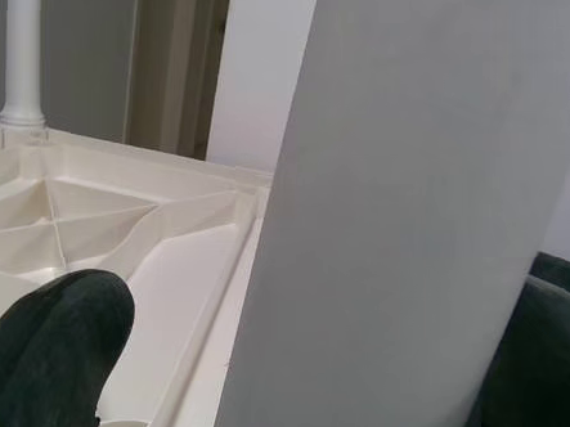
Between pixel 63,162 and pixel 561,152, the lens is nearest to pixel 561,152.
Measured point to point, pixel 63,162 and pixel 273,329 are twenty inches apart.
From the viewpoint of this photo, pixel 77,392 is three inches away.
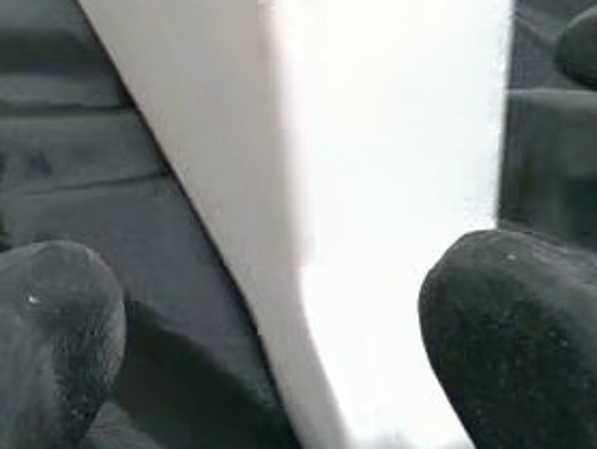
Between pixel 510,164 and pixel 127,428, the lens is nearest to pixel 510,164.
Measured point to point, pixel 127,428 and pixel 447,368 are five inches apart.
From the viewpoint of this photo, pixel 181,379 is eight inches away.
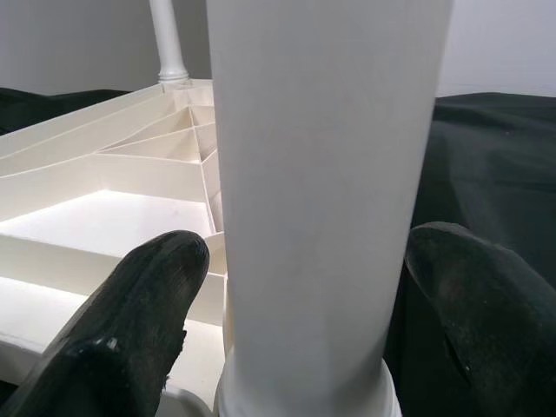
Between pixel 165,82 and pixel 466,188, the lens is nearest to pixel 466,188.
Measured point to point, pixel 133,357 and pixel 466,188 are ten inches apart.
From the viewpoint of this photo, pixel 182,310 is three inches away.
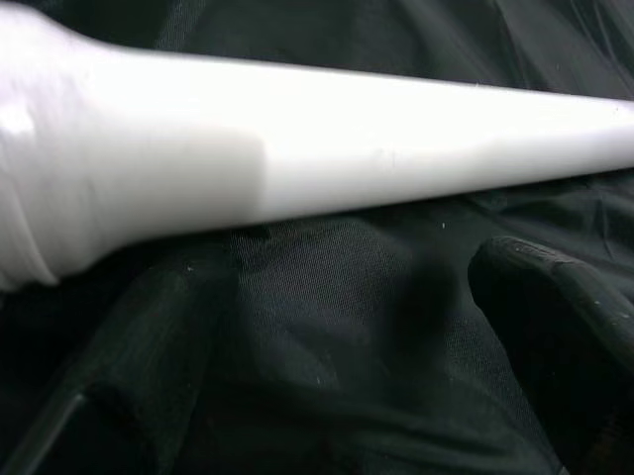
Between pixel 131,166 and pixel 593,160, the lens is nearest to pixel 131,166.
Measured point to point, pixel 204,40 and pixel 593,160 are five inches apart.
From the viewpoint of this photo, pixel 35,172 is two inches away.
